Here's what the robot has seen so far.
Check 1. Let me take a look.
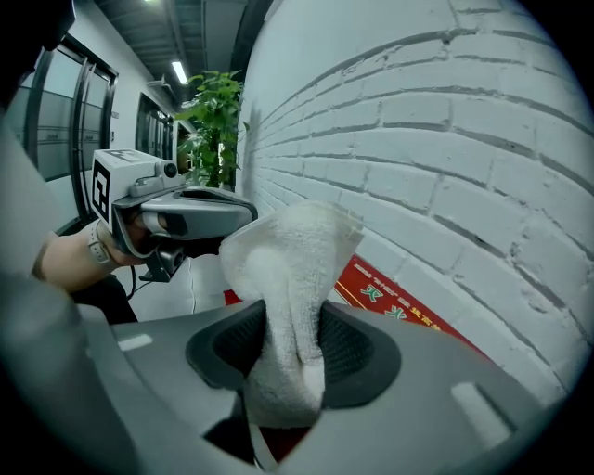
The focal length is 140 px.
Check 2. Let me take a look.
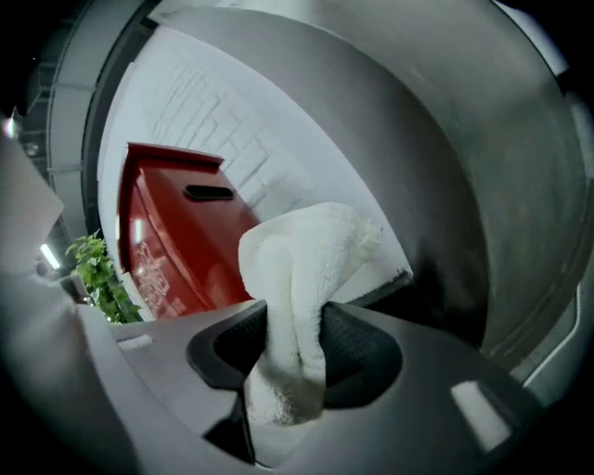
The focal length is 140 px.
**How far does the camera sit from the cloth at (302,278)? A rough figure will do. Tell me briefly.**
Somewhere near 9 centimeters.

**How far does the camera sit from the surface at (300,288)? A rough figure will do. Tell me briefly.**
It's roughly 9 centimeters from the lens.

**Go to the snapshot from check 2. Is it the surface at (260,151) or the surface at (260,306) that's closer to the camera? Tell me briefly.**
That's the surface at (260,306).

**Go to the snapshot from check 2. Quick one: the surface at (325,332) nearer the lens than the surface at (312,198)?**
yep

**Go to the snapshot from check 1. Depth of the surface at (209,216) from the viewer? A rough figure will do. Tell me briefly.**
About 9 centimeters.

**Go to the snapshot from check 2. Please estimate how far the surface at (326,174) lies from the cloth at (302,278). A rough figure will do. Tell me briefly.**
Around 23 centimeters, point to point.

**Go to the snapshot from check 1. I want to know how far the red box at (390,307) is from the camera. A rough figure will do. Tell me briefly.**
The camera is 12 centimeters from the red box at (390,307).

